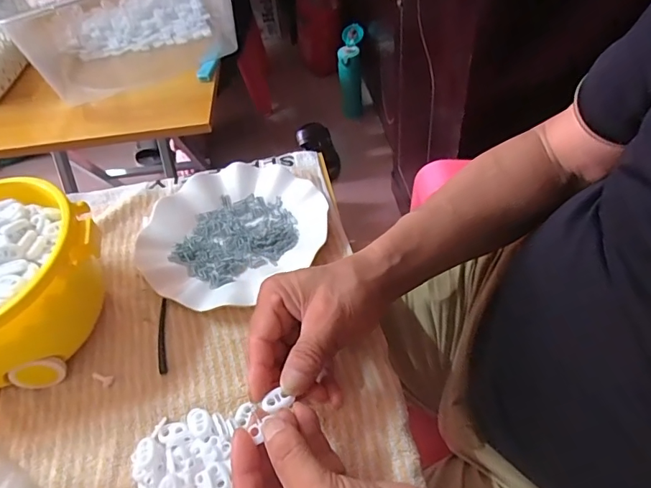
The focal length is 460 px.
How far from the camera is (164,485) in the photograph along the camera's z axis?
31.3 centimetres

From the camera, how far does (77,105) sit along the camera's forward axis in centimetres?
66.2

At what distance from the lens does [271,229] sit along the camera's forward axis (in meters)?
0.473

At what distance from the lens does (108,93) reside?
2.238 ft

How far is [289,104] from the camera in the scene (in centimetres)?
155.9

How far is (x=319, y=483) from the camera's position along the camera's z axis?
0.241m

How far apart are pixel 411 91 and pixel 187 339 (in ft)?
2.164

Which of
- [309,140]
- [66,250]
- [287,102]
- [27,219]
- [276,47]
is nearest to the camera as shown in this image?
[66,250]

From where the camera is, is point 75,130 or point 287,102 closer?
point 75,130

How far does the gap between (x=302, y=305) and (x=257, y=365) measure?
0.052 m

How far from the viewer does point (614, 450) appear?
28.0 cm

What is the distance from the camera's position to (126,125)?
2.084ft

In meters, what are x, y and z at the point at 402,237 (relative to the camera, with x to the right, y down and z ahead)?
(0.062, -0.005, 0.376)

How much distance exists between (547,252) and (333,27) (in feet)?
4.480

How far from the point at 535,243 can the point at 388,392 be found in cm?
16.9

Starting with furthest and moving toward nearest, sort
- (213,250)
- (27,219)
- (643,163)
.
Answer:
(213,250)
(27,219)
(643,163)

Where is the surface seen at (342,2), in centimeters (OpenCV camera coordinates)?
(5.3, -75.9, 144.9)

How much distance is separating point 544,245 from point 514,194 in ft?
0.229

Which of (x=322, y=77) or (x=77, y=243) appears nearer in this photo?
(x=77, y=243)

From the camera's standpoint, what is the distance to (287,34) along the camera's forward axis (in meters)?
1.816

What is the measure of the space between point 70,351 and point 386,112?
102.9 centimetres

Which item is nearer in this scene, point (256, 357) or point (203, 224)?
point (256, 357)

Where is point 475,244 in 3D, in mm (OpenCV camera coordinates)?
(136, 0, 417)
